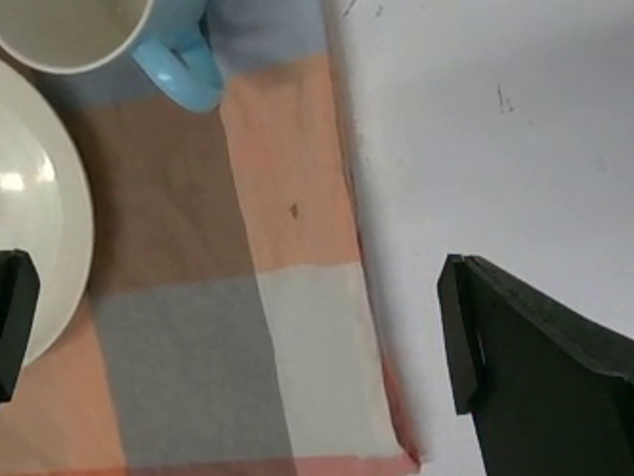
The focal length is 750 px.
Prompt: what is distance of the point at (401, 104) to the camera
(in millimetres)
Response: approximately 368 mm

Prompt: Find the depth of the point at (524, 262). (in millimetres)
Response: approximately 376 mm

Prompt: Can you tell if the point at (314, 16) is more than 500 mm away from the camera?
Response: no

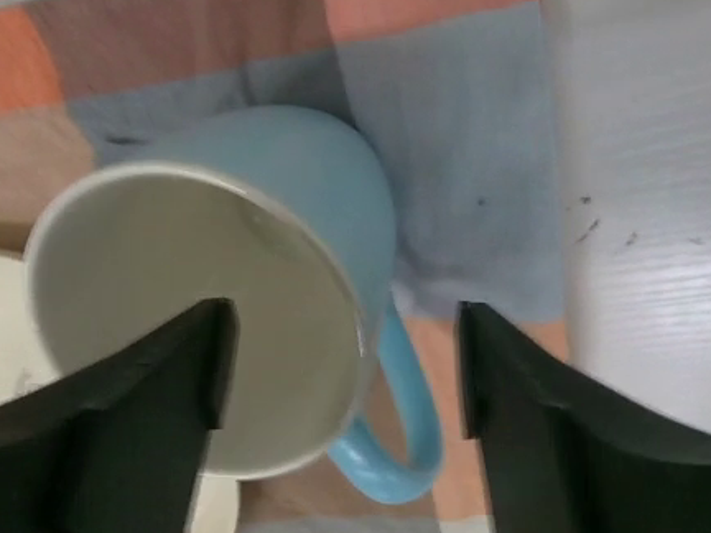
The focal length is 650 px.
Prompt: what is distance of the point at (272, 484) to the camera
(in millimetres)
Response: approximately 298 mm

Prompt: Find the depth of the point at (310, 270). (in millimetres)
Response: approximately 228 mm

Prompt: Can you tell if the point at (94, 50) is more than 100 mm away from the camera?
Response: yes

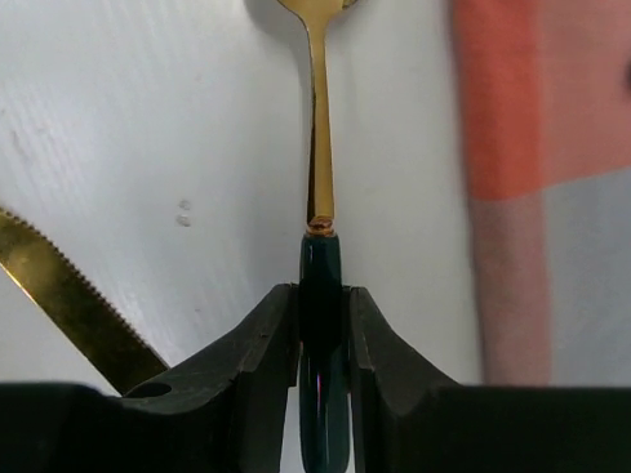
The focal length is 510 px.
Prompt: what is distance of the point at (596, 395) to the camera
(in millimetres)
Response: approximately 32 mm

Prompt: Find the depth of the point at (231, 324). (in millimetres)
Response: approximately 171 mm

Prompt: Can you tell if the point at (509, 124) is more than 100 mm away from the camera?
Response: yes

